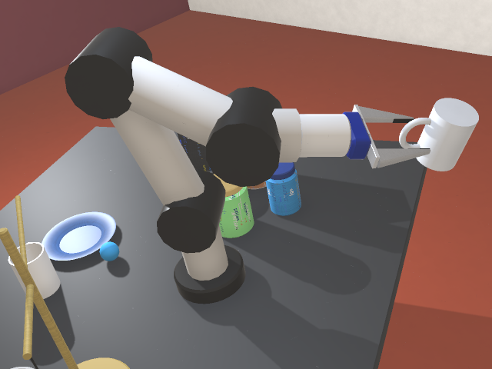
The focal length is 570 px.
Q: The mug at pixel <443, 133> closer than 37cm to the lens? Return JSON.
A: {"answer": false}
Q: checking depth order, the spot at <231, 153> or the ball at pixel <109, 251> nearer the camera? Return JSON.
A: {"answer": "spot at <231, 153>"}
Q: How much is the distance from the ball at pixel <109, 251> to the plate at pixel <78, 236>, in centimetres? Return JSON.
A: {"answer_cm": 14.7}
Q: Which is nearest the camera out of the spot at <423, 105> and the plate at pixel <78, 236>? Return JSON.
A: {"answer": "plate at pixel <78, 236>"}
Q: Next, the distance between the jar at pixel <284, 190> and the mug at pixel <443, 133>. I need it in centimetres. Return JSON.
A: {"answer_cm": 40.8}
